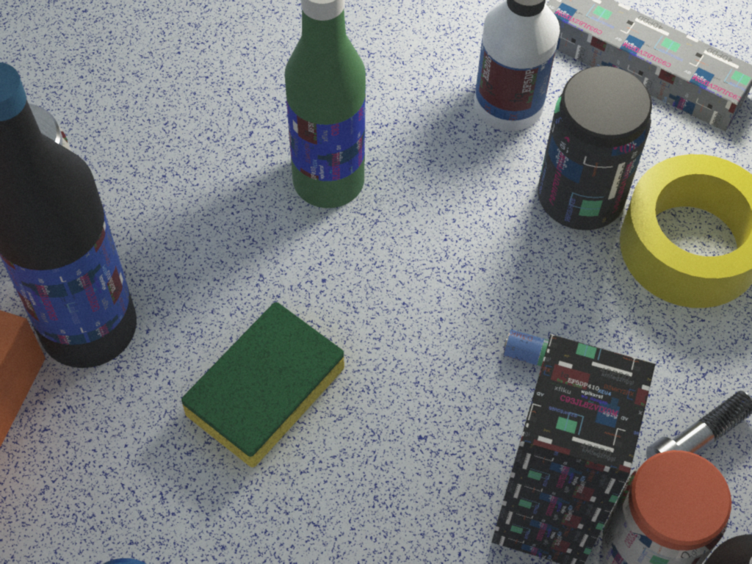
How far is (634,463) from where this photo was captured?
0.96 m

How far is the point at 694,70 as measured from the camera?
1092 millimetres

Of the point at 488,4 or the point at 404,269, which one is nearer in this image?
the point at 404,269

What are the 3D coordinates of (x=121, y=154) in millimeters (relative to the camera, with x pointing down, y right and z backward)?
(-107, -213, -1090)

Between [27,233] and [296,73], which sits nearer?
[27,233]

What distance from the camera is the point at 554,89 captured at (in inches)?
44.47

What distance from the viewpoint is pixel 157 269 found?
3.400 feet

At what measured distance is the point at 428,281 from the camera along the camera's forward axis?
3.394 ft

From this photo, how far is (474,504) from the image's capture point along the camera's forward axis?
944mm

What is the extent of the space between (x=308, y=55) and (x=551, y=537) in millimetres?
376

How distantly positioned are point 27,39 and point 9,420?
0.37m

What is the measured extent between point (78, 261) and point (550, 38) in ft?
1.34

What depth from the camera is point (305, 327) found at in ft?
3.22

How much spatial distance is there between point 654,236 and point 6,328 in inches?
19.26

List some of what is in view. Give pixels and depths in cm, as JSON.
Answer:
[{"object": "sponge", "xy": [264, 383], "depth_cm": 95.8}, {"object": "box", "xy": [655, 57], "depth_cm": 109.8}]

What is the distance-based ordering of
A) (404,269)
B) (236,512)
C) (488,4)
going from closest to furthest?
1. (236,512)
2. (404,269)
3. (488,4)

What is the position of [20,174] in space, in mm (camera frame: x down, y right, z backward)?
(-66, -218, -800)

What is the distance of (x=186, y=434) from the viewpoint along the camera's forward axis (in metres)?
0.97
